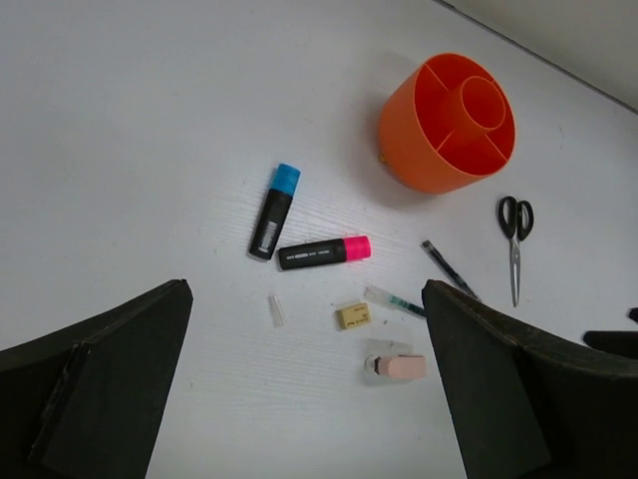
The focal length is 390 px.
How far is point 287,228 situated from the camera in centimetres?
42.4

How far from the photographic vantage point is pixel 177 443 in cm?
34.5

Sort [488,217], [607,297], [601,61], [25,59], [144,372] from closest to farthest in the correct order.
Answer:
1. [144,372]
2. [25,59]
3. [488,217]
4. [607,297]
5. [601,61]

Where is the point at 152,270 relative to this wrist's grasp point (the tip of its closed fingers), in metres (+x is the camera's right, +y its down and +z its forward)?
(-0.153, 0.008, 0.213)

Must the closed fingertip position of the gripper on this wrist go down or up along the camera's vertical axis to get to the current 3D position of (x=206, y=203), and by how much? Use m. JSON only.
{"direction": "up", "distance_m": 0.059}

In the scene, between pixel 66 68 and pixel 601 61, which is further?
pixel 601 61

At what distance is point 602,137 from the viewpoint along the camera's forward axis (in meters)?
0.69

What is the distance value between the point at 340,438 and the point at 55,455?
0.37 metres

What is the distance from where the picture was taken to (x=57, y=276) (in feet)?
1.09

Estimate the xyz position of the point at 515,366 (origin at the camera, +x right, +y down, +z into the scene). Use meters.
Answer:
(0.041, 0.025, 0.081)

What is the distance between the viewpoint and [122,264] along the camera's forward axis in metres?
0.35

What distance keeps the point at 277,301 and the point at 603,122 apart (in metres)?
0.70

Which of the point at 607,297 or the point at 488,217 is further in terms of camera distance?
the point at 607,297

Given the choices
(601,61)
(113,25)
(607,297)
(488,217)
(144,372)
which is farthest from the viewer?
(601,61)

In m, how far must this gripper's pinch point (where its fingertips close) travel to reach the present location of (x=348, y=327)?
0.28

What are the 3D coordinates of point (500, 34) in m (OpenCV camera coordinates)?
(0.296, -0.348, 0.639)

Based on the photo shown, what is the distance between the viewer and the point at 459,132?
0.42 m

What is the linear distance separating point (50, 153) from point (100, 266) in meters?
0.11

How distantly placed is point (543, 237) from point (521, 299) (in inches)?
4.43

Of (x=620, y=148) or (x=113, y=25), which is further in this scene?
(x=620, y=148)

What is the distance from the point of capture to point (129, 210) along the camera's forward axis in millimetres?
364

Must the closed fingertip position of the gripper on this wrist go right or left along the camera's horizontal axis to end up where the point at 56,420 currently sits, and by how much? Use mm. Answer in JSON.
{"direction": "left", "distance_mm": 46}

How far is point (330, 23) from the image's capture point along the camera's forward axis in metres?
0.50

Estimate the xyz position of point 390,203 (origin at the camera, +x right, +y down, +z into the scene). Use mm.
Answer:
(85, -52, 484)

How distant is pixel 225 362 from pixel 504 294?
1.248 feet

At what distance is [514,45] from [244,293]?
607 mm

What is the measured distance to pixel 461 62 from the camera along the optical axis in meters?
0.45
